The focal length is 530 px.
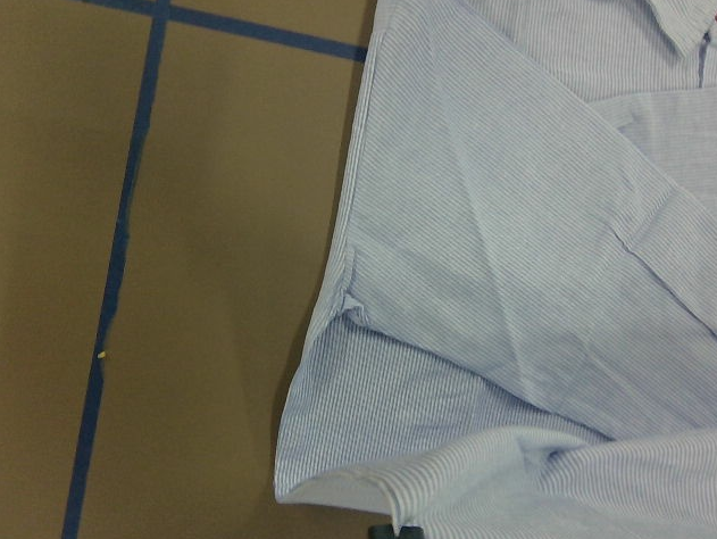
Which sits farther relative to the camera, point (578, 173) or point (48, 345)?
point (578, 173)

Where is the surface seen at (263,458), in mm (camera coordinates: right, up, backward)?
(-64, -126, -351)

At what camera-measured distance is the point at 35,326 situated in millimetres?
337

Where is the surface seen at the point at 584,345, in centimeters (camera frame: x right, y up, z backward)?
(15.5, -5.2, -36.2)

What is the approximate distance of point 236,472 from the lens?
0.35m

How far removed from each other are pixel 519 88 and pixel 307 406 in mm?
256

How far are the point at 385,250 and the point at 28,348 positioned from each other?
0.24m

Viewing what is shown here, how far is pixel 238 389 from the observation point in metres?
0.35

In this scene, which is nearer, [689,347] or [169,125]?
[169,125]

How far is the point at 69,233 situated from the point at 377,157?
20.4 cm

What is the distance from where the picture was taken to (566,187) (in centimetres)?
36.1

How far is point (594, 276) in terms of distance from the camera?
36.3 centimetres

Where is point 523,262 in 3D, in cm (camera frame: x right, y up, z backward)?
(11.2, 0.5, -36.0)

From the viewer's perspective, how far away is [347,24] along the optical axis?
13.75 inches

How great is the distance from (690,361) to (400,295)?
0.689ft

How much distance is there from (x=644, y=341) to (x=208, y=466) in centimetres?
30.9

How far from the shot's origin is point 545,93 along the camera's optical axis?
1.178 ft

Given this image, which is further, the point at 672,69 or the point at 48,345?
the point at 672,69

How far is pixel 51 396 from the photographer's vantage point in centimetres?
33.9

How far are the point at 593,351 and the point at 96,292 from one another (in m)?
0.33

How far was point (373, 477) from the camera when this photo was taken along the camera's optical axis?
0.18m
